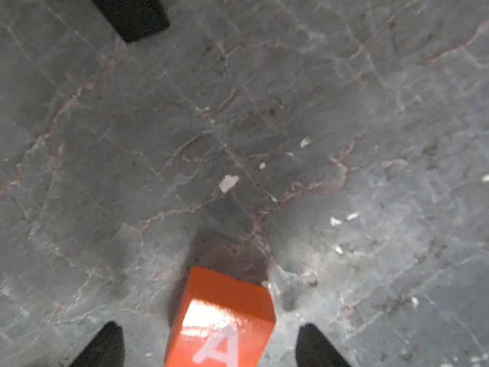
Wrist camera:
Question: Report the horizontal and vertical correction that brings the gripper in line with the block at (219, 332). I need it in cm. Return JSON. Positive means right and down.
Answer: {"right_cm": 0.1, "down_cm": -0.4}

